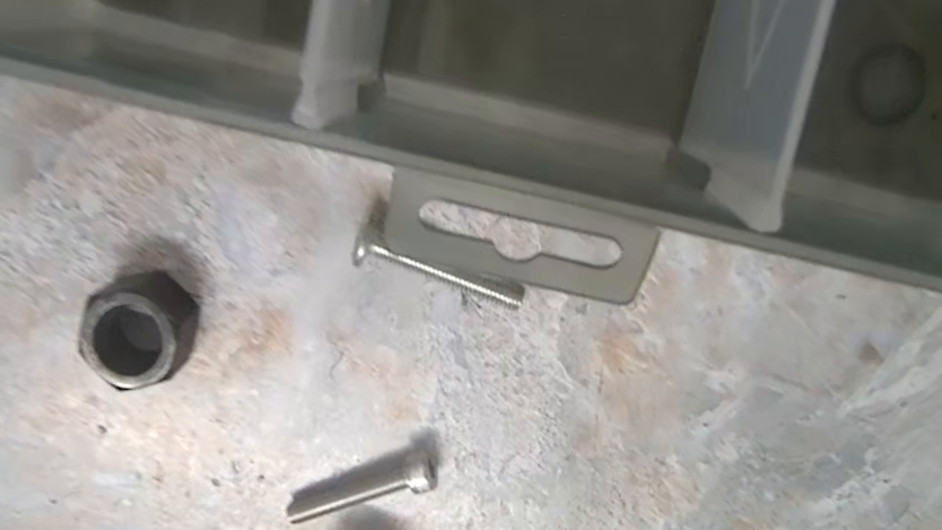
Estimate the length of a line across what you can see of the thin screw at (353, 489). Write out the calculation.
Actual span ~ 3.5 cm
Endpoints: (287, 512), (434, 463)
Span in the image = sqrt((434 - 287)**2 + (512 - 463)**2) = 155 px
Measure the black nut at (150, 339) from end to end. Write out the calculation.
Actual span ~ 2.2 cm
Endpoints: (99, 292), (179, 367)
Span in the image = sqrt((179 - 99)**2 + (367 - 292)**2) = 110 px
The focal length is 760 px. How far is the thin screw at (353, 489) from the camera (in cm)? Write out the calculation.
Depth = focal length * actual span / span in the image = 760 * 3.5 / 155 = 17.2 cm
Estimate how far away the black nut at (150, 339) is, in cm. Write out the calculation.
Depth = focal length * actual span / span in the image = 760 * 2.2 / 110 = 15.2 cm
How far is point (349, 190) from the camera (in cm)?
16.6
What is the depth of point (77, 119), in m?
0.16
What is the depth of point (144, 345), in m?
0.16
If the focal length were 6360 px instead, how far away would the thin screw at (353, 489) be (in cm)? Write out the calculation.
Depth = focal length * actual span / span in the image = 6360 * 3.5 / 155 = 143.6 cm
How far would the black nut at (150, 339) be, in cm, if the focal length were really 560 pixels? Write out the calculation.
Depth = focal length * actual span / span in the image = 560 * 2.2 / 110 = 11.2 cm
